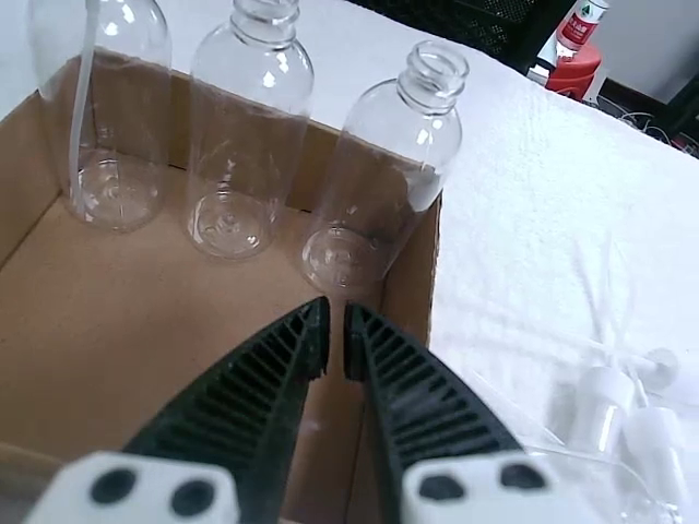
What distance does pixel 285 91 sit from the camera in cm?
16.8

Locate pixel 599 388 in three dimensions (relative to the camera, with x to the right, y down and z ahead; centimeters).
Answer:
(11.9, 6.2, 24.4)

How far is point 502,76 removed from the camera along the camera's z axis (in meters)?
0.449

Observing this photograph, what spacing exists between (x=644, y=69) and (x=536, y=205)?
5.739 ft

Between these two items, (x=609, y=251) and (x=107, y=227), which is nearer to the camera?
(x=107, y=227)

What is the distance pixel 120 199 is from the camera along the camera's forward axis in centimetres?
21.0

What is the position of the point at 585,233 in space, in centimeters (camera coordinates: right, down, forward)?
(15.8, -2.0, 34.3)

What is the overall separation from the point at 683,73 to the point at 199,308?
6.613 ft

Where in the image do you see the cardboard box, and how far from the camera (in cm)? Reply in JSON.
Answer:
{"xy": [131, 328], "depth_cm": 19.8}

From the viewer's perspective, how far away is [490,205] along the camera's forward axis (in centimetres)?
32.7

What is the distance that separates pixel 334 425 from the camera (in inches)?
7.91

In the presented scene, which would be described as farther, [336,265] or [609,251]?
[609,251]

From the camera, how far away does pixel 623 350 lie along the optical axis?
0.285 meters

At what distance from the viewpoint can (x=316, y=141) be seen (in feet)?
0.712

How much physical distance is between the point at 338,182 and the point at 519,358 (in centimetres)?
13.8

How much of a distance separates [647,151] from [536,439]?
0.340 meters

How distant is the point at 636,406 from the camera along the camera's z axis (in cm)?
25.5

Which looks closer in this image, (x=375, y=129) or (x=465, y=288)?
(x=375, y=129)
